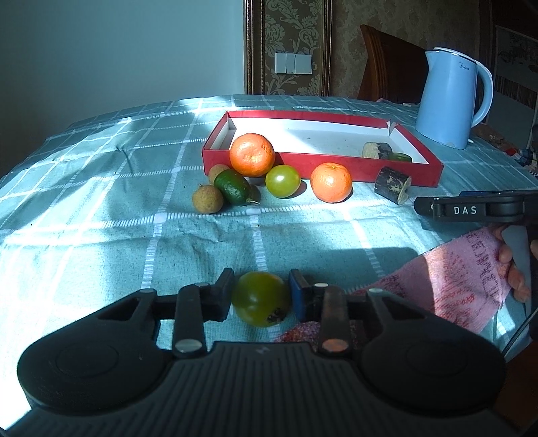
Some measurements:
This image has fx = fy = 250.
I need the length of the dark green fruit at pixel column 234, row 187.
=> approximately 4 centimetres
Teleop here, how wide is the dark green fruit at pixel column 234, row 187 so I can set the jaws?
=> approximately 3 centimetres
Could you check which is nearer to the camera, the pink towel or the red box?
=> the pink towel
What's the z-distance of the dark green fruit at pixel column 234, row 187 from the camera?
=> approximately 23 centimetres
